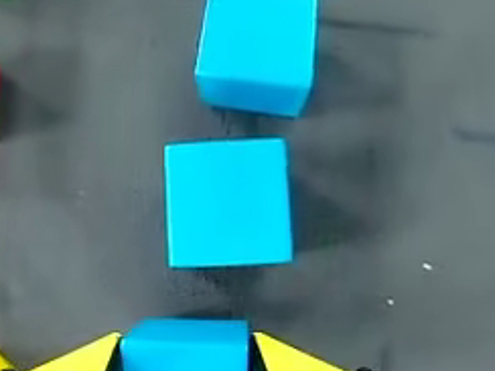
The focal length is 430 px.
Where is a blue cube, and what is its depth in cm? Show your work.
Location: (258, 25)
Edge pixels: (201, 39), (314, 55)
Apparent size = √((314 - 201)² + (55 - 39)²) = 114 px
Physical size ≈ 2.9 cm
Depth = focal length · physical size / apparent size = 430 · 2.9 / 114 = 10.9 cm
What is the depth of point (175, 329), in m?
0.103
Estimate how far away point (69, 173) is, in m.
0.138
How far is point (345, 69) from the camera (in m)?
0.133
